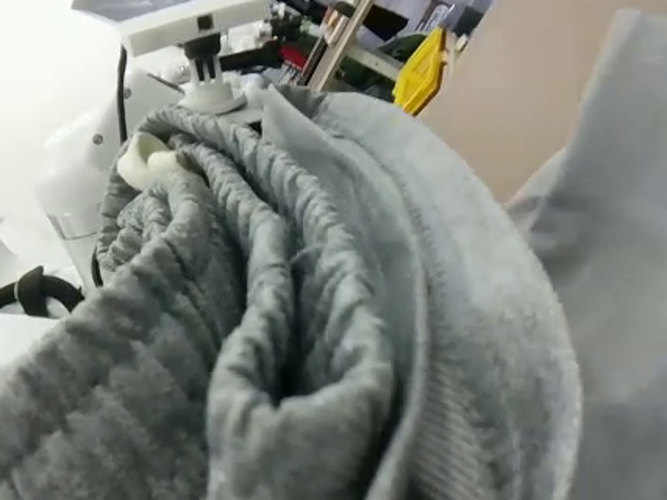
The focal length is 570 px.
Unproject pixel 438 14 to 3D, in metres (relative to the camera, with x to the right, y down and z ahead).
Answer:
(0.790, -1.730, 3.883)

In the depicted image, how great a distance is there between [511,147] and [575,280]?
0.18 metres

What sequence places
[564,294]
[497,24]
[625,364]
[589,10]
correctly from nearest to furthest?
[625,364]
[564,294]
[589,10]
[497,24]

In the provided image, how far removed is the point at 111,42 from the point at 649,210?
4.30 metres

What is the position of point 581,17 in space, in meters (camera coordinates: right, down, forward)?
(0.210, -0.196, 0.416)

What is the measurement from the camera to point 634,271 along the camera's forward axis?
26.0cm

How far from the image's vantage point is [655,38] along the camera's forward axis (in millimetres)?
311

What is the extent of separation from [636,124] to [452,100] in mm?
344

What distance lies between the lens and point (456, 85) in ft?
2.09

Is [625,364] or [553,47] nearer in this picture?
[625,364]

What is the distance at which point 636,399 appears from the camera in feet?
0.73

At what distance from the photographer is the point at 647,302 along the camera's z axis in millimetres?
243

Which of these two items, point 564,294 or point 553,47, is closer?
point 564,294

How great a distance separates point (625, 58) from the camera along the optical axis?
33.4 centimetres

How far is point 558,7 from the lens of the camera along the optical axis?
0.47 metres

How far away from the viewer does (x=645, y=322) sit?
0.783 ft

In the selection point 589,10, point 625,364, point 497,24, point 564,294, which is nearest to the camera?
point 625,364

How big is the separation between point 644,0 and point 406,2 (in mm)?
4923

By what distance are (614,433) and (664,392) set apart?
0.03 metres

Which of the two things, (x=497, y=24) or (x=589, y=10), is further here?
(x=497, y=24)

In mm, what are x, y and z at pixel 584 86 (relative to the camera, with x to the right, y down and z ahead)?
(183, -119, 371)

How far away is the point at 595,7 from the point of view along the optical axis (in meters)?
0.40

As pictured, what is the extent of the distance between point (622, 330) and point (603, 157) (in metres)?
0.12
